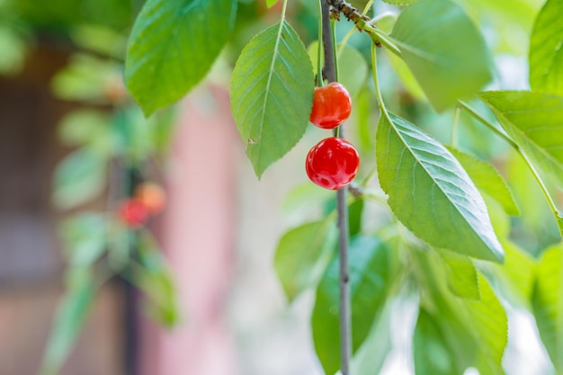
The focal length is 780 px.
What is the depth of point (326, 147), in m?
0.308
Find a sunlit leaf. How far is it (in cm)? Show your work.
Position in the image: (272, 94)
Edges: (258, 177), (283, 21)
Span in the image = √((283 - 258)² + (177 - 21)²) = 158 px
Real span ≈ 6.1 cm
Depth = focal length · real span / span in the image = 780 · 6.1 / 158 = 30.1 cm
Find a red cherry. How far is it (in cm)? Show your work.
Position in the image: (332, 163)
Edges: (307, 174), (357, 152)
Span in the image = √((357 - 307)² + (174 - 152)²) = 55 px
Real span ≈ 2.2 cm
Depth = focal length · real span / span in the image = 780 · 2.2 / 55 = 31.2 cm
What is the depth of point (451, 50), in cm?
26.4
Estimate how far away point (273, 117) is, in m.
0.302
